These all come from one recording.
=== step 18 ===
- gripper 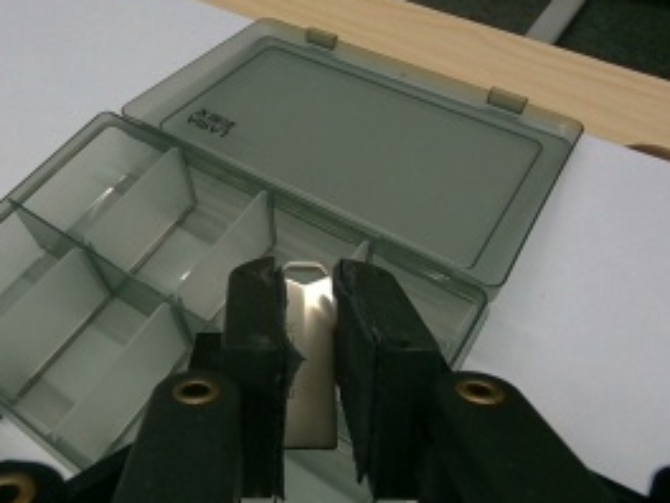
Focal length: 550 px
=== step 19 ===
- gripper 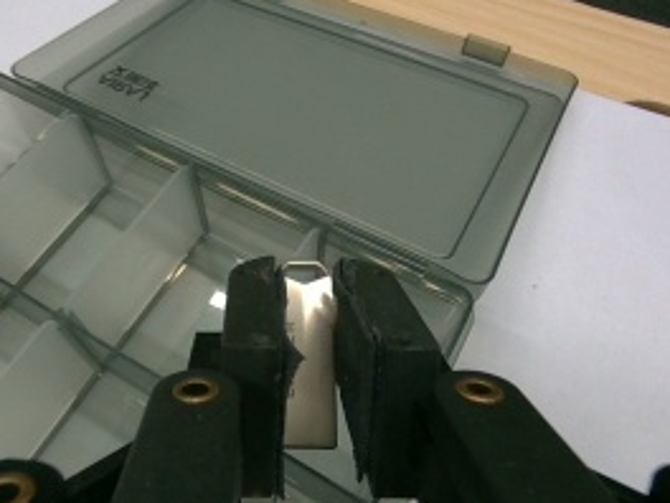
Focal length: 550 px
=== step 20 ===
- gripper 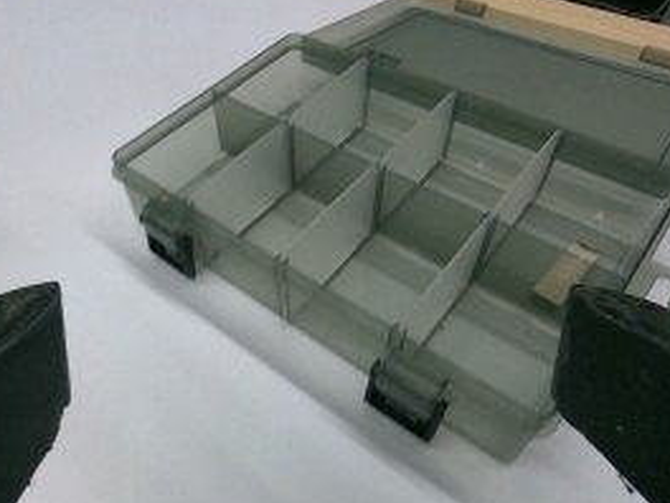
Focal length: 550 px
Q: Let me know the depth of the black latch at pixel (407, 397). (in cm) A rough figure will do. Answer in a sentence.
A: It's about 18 centimetres away.
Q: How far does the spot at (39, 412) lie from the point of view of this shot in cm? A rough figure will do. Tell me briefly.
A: Close to 7 centimetres.
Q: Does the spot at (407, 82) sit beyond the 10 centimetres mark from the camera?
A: yes
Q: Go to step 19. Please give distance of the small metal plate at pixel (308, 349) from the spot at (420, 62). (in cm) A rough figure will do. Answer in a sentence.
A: My estimate is 20 centimetres.
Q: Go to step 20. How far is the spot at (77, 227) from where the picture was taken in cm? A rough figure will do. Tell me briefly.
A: Around 26 centimetres.
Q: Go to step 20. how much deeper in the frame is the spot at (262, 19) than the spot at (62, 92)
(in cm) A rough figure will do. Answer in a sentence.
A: The spot at (262, 19) is farther by 6 centimetres.
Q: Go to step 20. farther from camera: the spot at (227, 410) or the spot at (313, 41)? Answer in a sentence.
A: The spot at (313, 41) is farther.
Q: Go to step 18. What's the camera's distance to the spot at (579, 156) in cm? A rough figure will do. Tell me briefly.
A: Roughly 30 centimetres.
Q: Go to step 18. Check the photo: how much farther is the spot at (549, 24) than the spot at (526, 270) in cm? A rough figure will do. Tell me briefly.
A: 113 centimetres, approximately.
